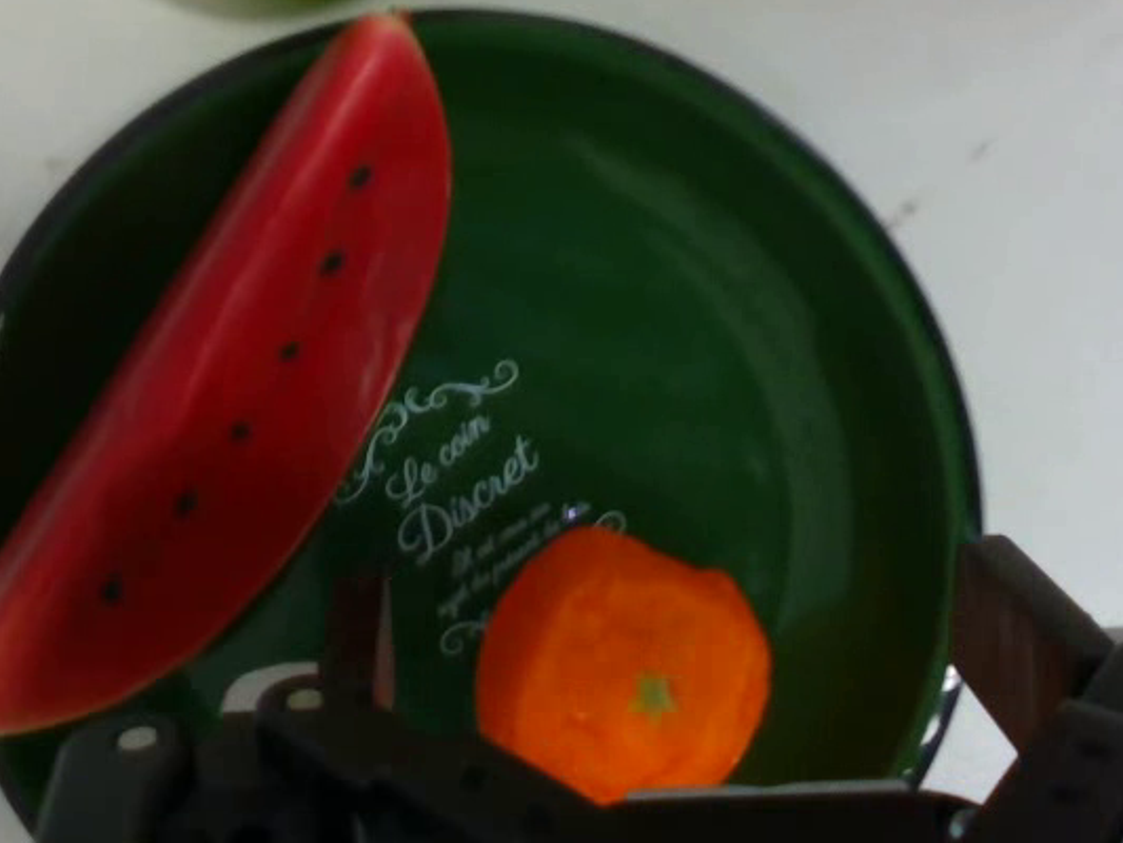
wondering how long the watermelon slice at pixel x=218, y=445 is
A) 5.7 inches
B) 0.9 inches
C) 1.6 inches
D) 3.0 inches
Answer: A)
How far is the watermelon slice at pixel x=218, y=445 away from the orange at pixel x=626, y=664?
A) 3.6 inches
B) 8.4 inches
C) 5.5 inches
D) 2.3 inches
Answer: A)
